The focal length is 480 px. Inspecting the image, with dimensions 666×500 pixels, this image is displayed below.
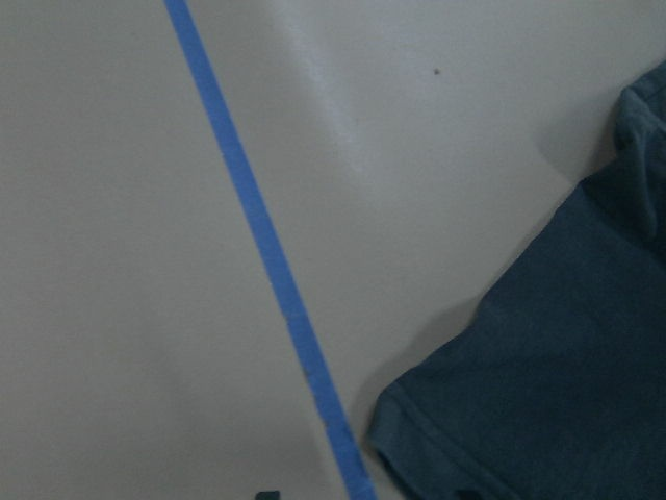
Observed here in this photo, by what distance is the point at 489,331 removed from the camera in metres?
0.216

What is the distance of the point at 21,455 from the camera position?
16.8cm

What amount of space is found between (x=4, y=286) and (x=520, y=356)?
0.215 m

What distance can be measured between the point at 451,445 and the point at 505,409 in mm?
30

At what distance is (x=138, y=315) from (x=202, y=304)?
24 mm

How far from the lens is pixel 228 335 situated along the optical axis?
0.196 meters

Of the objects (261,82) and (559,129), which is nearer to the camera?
(261,82)

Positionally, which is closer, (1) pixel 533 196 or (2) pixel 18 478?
(2) pixel 18 478

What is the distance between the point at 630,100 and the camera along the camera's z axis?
0.271 meters

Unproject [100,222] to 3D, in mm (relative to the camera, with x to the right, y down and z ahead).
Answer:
(-95, -12, 198)

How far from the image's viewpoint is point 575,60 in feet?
0.949

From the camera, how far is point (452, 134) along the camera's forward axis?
25.1cm

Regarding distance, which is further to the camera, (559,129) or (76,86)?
(559,129)

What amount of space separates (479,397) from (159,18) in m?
0.230

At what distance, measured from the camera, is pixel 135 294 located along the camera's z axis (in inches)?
7.59

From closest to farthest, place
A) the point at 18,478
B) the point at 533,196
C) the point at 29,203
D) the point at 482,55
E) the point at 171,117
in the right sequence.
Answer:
the point at 18,478, the point at 29,203, the point at 171,117, the point at 533,196, the point at 482,55

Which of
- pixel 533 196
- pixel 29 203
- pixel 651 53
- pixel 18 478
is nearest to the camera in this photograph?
pixel 18 478

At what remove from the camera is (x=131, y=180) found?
20.6 cm

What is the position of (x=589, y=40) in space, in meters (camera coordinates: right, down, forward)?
(0.158, -0.131, 0.298)

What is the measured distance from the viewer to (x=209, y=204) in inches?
8.30

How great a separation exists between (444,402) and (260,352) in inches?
3.13

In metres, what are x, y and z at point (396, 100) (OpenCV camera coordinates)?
(0.033, -0.079, 0.250)

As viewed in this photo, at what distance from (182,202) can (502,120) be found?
172mm
